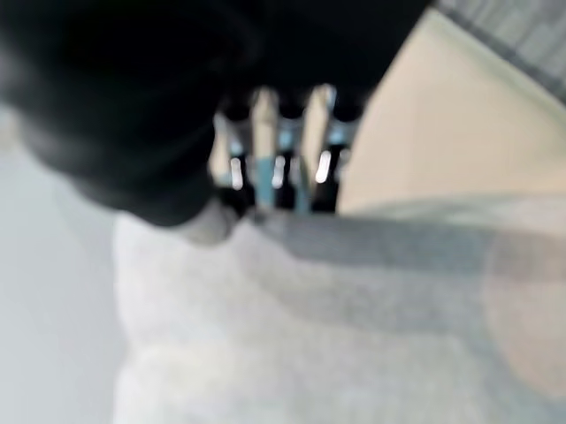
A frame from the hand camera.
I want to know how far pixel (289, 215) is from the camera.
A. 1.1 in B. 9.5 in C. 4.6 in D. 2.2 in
C
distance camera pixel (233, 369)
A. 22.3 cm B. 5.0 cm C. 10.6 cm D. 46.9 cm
C
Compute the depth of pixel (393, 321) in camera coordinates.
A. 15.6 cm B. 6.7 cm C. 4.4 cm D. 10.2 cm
D
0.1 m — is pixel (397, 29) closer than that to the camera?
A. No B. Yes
B
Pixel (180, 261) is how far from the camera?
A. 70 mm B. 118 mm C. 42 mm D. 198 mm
B
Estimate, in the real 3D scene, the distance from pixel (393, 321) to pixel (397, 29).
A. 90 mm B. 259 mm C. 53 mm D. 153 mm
A
